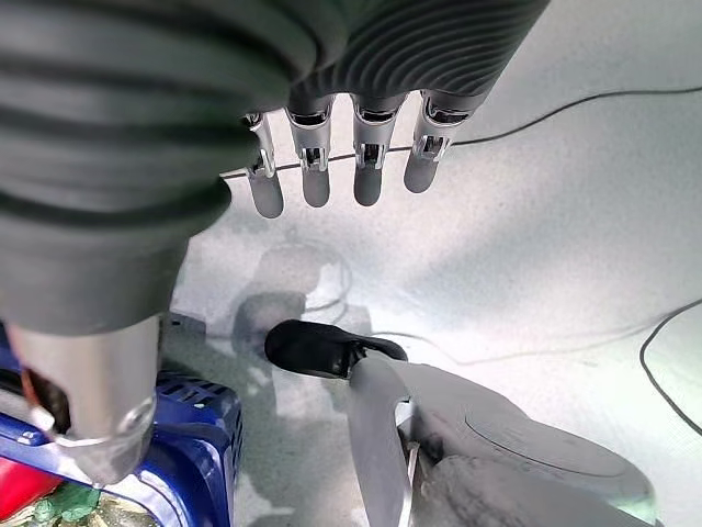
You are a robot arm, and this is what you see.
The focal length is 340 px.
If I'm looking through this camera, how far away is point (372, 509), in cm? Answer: around 16.4 centimetres
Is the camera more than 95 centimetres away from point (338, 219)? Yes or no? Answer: no
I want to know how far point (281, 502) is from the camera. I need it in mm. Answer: around 462 millimetres
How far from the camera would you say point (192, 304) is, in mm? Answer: around 469 millimetres
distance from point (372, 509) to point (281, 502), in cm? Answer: around 36.4 centimetres
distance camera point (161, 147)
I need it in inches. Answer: around 1.6 inches
